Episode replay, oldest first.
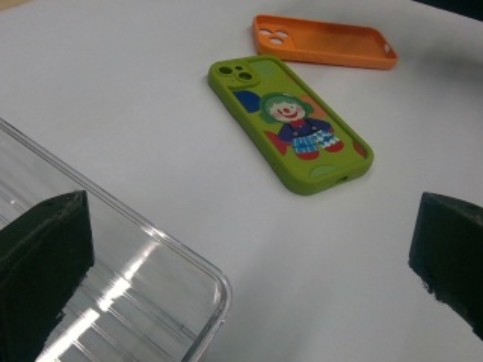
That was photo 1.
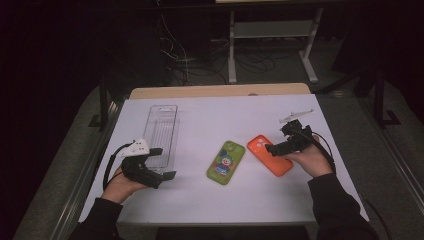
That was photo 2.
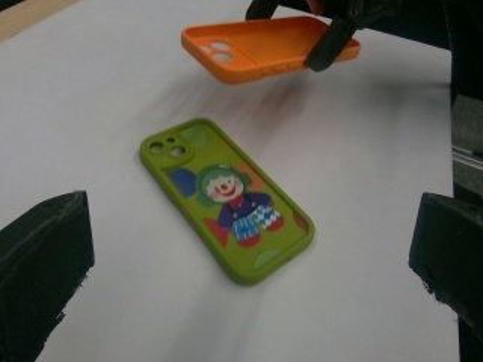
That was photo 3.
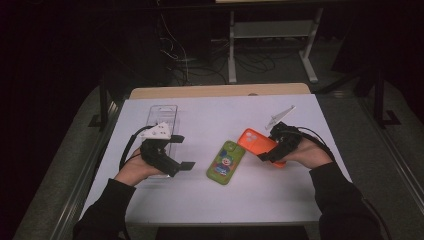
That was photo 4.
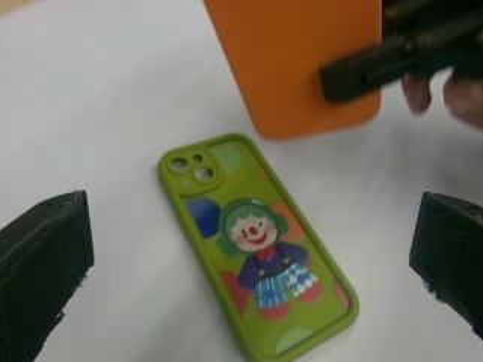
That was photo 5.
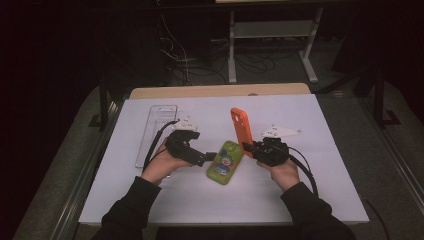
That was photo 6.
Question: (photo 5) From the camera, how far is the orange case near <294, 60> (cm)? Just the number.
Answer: 16.4

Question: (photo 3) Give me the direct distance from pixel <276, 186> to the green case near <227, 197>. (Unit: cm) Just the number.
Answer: 4.1

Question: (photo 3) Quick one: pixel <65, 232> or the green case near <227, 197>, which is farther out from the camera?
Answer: green case near <227, 197>

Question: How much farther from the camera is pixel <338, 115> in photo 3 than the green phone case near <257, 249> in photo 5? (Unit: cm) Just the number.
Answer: 15.4

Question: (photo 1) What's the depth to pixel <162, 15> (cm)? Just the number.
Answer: 36.1

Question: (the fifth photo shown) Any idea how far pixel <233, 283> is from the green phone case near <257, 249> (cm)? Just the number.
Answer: 2.6

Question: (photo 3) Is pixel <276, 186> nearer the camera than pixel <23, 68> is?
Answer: yep

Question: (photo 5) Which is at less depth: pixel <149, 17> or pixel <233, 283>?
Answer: pixel <233, 283>

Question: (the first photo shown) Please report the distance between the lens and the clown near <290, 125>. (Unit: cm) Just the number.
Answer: 25.7

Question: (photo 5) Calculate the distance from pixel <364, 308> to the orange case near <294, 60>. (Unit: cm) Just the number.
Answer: 15.3

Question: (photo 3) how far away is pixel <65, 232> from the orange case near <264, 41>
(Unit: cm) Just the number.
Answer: 26.7

